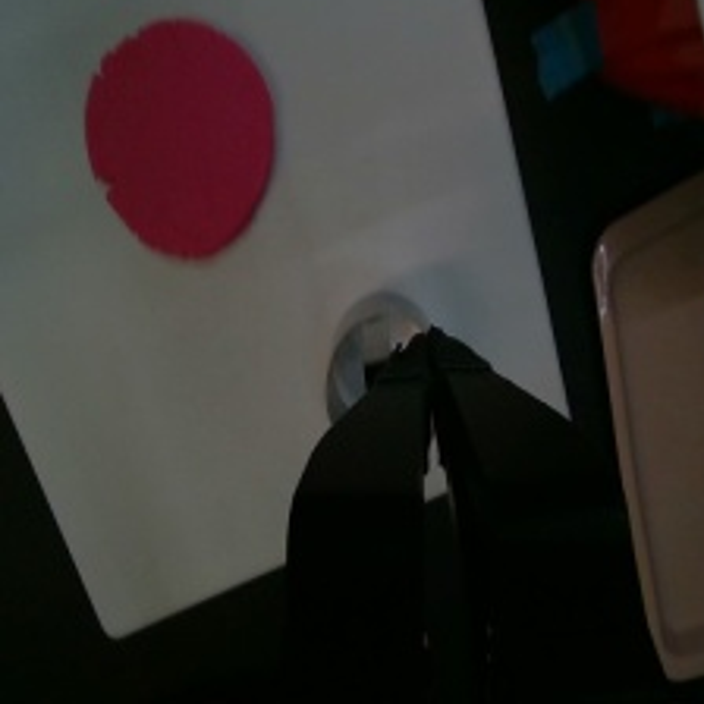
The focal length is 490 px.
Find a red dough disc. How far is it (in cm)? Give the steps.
Location: (180, 139)
Opposite edges: (86, 139), (271, 139)
Apparent size = 271 − 86 = 185 px
Physical size ≈ 8.5 cm
Depth = focal length × physical size / apparent size = 490 × 8.5 / 185 = 22.5 cm
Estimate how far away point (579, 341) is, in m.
0.252
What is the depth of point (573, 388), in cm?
25.6
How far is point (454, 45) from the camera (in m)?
0.231
